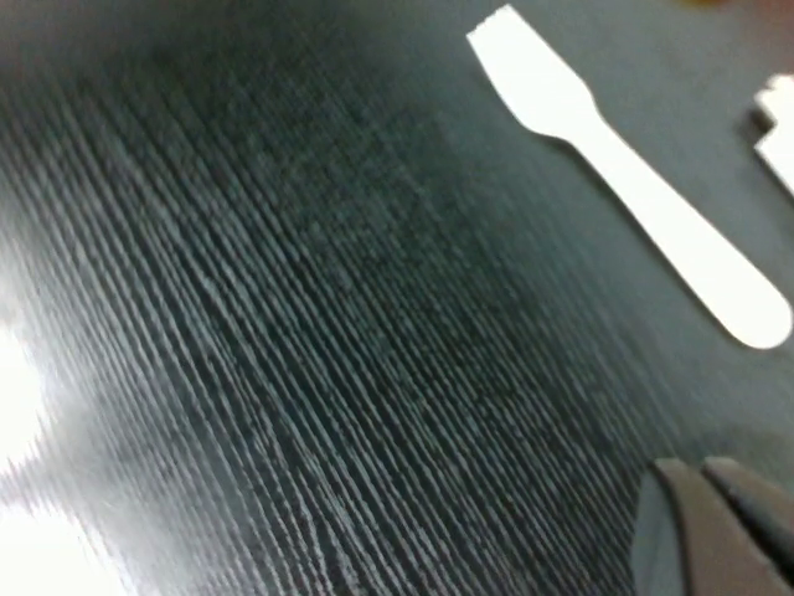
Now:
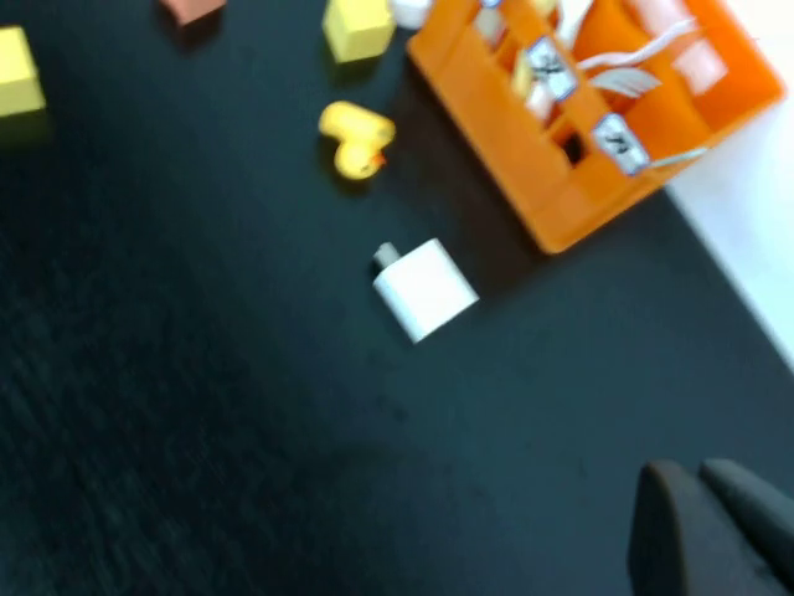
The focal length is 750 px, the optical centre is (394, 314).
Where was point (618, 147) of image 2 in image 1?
out of view
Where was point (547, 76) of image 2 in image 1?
out of view
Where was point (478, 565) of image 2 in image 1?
out of view
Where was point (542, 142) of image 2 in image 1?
out of view
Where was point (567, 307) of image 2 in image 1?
out of view
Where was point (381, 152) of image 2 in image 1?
out of view
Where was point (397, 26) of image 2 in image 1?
out of view
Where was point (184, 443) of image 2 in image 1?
[433, 417]
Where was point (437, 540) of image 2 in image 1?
out of view
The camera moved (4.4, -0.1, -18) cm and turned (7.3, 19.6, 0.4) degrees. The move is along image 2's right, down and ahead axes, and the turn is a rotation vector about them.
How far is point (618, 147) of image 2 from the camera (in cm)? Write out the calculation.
Same point in image 1: out of view, so can't triangulate
Depth ≈ 45.4 cm
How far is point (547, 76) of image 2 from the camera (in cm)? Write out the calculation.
Same point in image 1: out of view, so can't triangulate
Depth ≈ 47.6 cm
